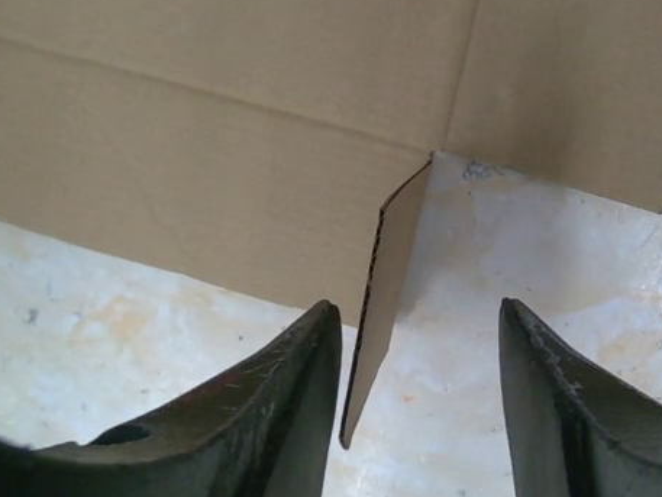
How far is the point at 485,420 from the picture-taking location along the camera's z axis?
0.641 ft

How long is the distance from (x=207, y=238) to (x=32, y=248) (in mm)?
68

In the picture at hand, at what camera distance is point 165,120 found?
0.197 metres

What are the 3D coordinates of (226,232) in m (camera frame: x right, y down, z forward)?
(-0.031, -0.005, 0.203)

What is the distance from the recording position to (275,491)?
81 millimetres

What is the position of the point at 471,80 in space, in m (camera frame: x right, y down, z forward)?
(0.037, -0.044, 0.161)

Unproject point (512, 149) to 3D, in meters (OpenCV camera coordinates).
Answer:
(0.049, -0.027, 0.163)

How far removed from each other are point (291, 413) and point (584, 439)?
0.040 meters

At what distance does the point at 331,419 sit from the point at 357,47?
0.319 feet

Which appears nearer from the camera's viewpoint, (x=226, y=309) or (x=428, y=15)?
(x=428, y=15)

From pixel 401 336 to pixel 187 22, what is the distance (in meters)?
0.111

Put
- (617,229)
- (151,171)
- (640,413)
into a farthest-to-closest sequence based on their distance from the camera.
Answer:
(151,171) → (617,229) → (640,413)

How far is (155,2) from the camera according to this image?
0.184 meters

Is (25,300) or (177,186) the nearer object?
(177,186)

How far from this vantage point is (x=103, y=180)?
212mm

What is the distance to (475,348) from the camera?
7.39 inches

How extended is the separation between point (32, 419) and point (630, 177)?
23.6 centimetres

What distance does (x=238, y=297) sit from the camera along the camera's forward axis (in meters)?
0.211

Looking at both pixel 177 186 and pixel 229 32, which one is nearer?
pixel 229 32

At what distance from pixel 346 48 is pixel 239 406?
0.369ft

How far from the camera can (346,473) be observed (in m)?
0.222

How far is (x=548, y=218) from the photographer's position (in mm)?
166

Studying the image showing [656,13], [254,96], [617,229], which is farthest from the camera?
[254,96]
